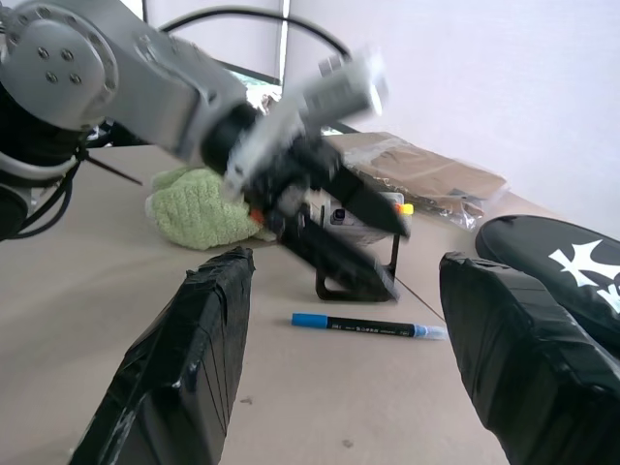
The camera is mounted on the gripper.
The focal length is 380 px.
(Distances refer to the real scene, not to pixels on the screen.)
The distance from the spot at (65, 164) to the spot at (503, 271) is 24.9cm.
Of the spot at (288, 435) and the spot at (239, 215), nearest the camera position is the spot at (288, 435).
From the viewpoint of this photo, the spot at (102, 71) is 18.6cm away.
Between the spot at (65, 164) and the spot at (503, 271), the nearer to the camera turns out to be the spot at (503, 271).
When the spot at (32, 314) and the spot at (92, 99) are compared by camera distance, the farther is the spot at (32, 314).
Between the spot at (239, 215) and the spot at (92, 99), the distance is 22.3cm.
